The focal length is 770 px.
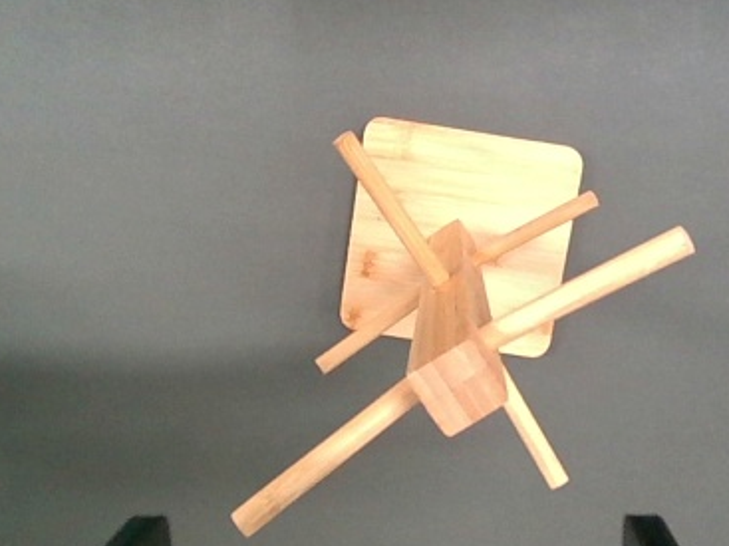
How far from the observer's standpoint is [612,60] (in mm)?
549

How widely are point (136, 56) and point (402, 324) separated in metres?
0.282

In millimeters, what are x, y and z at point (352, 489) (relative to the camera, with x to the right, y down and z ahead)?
(-9, 175, 626)

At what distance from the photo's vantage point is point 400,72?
567mm

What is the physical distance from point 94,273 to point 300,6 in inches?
10.19

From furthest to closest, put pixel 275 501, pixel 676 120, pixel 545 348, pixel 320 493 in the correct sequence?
pixel 320 493 → pixel 545 348 → pixel 676 120 → pixel 275 501

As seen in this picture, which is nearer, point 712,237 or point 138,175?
point 712,237

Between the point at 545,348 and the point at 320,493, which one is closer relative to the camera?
the point at 545,348

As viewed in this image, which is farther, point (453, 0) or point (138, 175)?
point (138, 175)

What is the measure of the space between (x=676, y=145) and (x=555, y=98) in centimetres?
9.8

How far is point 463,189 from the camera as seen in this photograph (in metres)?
0.571

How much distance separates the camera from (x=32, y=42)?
23.29 inches

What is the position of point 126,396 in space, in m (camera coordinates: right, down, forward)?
(-0.189, 0.098, 0.632)

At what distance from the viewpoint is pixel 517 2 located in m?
0.550

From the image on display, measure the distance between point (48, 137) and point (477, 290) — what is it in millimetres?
400

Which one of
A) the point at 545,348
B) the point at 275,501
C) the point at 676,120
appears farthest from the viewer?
the point at 545,348

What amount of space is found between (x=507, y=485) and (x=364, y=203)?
25.4cm

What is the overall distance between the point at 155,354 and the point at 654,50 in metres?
0.446

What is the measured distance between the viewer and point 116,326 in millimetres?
623

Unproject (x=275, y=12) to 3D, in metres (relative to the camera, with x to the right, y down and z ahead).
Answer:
(-0.064, -0.191, 0.569)

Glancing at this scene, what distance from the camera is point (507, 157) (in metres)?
0.562

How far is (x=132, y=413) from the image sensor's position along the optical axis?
2.080ft

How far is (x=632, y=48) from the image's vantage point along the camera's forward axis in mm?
546
